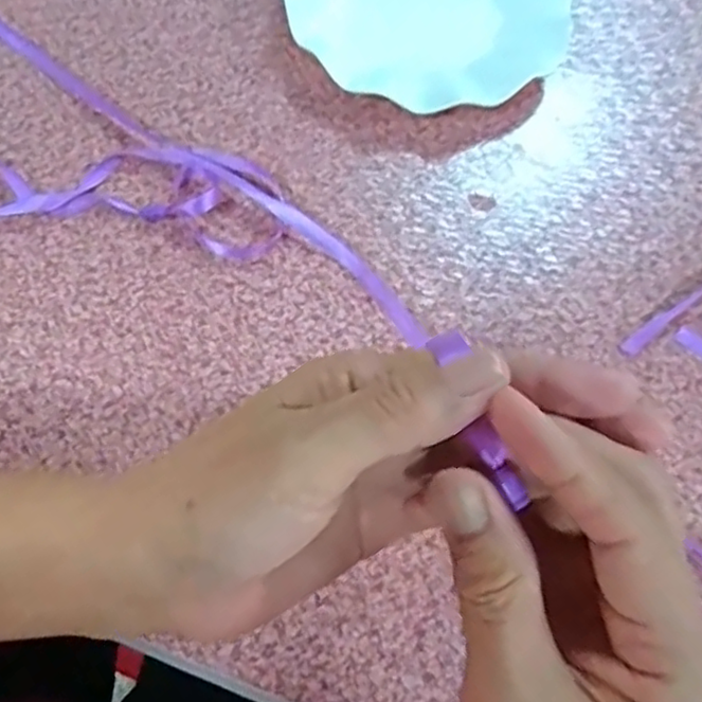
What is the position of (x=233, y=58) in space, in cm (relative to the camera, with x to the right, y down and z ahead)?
(-7.8, -19.3, 44.7)

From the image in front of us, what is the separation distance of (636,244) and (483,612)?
0.995 ft

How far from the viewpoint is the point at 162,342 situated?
14.87 inches

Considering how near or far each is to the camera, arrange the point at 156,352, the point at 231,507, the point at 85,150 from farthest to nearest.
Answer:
the point at 85,150, the point at 156,352, the point at 231,507

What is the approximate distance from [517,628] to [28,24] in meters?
0.470

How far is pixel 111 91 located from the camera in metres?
0.430

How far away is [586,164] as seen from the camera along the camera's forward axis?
440mm

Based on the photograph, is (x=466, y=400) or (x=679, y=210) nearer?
(x=466, y=400)

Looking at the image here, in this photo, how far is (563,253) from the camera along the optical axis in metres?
0.417

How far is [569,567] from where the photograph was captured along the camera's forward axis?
22.3cm

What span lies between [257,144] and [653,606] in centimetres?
34.1

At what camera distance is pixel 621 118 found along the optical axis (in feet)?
1.489

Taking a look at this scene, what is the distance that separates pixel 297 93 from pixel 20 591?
33.9 centimetres

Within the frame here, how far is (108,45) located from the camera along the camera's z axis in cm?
44.4

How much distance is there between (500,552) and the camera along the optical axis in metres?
0.189

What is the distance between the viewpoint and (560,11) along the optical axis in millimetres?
447

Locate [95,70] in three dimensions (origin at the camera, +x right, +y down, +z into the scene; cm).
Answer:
(-16.6, -18.3, 43.5)

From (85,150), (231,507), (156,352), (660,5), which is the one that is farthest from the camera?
(660,5)

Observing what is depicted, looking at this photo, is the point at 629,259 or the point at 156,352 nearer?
the point at 156,352

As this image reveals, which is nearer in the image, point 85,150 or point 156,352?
point 156,352

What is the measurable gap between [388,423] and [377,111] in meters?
0.305

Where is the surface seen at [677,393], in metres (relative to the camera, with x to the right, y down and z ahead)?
(0.178, 0.023, 0.390)

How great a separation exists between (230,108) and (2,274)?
17.3cm
